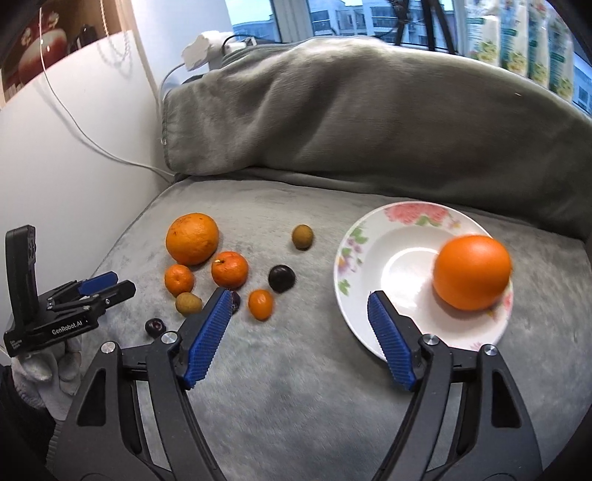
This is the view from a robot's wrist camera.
**In this picture, how far from the camera is the spot at pixel (x=368, y=245) (millimeters)? Roughly is fine. Number only.**
218

**i need the depth for the spot at pixel (x=221, y=396)
[millimeters] Roughly is fine. Number only.**
152

**Taking the spot at pixel (x=322, y=339) as the reference, how far behind it is the spot at pixel (x=455, y=180) in depth (millimeters)? Roughly is fine. Number only.**
57

**The spot at pixel (x=416, y=349) vs the spot at pixel (x=414, y=295), which is nearer the lens?**
spot at pixel (x=416, y=349)

**Find the depth of the spot at pixel (x=360, y=82). [millimeters] Roughly is fine. Number only.**
208

**What's the distance between the spot at pixel (x=221, y=396) and the spot at pixel (x=455, y=180) (millimeters)? Roughly is fine. Number only.**
352

